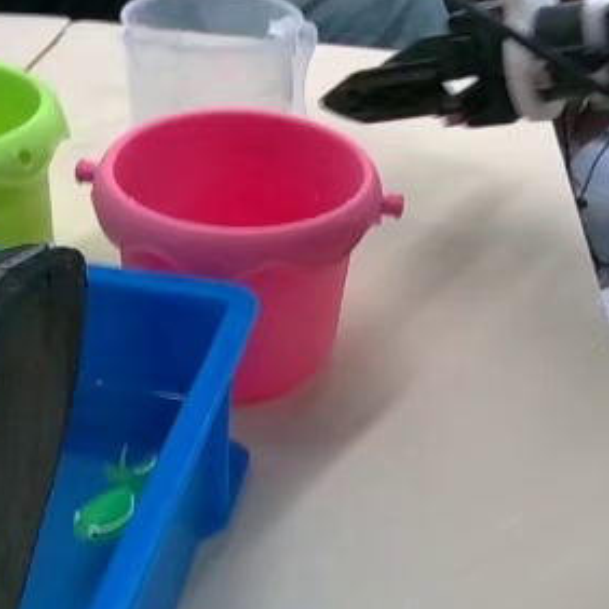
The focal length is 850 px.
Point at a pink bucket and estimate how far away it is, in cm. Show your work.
Position in the image: (260, 201)
Edge pixels: (169, 117), (336, 319)
Size in the image = √((336 - 169)² + (319 - 117)²) = 262 px
Physical size ≈ 11.4 cm
Distance from the camera = focal length × physical size / size in the image = 850 × 11.4 / 262 = 37.0 cm
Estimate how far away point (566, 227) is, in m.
0.47
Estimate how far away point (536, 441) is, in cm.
35.7
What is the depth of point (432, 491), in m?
0.33
